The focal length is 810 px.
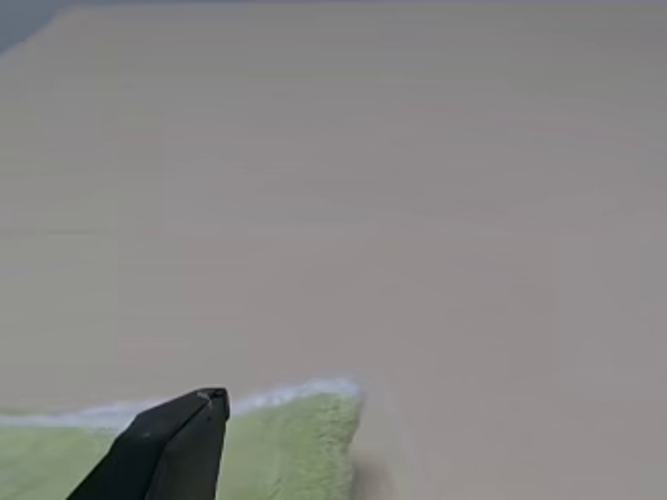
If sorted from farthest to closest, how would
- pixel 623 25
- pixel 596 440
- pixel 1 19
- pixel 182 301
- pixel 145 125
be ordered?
pixel 1 19, pixel 623 25, pixel 145 125, pixel 182 301, pixel 596 440

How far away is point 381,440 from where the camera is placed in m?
0.26

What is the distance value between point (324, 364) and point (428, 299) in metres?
0.06

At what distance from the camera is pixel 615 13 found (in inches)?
33.16

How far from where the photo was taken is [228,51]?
74.6 centimetres

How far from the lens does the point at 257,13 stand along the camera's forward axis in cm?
90.3

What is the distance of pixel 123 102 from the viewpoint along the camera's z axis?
62.1cm

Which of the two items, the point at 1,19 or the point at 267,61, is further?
the point at 1,19

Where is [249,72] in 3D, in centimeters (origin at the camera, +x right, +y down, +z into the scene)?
(-6.8, -14.4, 68.5)

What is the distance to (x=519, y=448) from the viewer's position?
257 mm

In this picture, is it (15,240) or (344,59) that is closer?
(15,240)

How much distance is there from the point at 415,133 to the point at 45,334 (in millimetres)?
286

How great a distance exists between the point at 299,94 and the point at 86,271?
0.28 m

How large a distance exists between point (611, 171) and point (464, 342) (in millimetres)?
204

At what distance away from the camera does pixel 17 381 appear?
30.3 cm

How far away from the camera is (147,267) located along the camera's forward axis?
1.249 feet

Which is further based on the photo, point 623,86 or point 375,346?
point 623,86

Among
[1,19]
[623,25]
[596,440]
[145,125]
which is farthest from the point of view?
[1,19]

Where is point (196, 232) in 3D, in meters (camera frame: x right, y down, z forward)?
(-0.068, -0.008, 0.413)

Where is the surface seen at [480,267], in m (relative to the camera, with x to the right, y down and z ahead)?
(0.068, 0.008, 0.368)

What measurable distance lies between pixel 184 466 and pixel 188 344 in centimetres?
22.1

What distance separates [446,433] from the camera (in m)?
0.27

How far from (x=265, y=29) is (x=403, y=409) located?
0.62 meters
